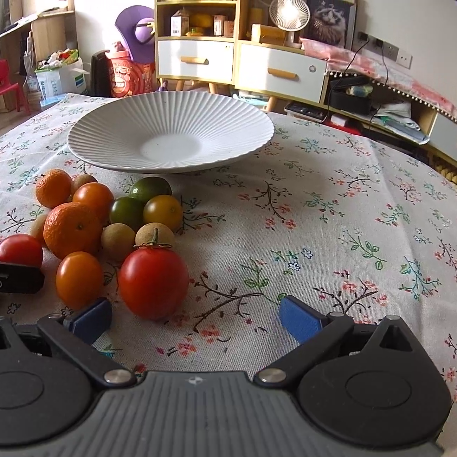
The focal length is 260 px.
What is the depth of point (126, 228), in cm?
16.4
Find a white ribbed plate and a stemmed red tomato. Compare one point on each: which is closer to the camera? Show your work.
White ribbed plate: pixel (112, 123), depth ≈ 27.4 cm
Stemmed red tomato: pixel (154, 278), depth ≈ 12.9 cm
Depths: 12.9 < 27.4
Closer: stemmed red tomato
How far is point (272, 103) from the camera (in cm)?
100.9
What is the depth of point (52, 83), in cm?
119.7
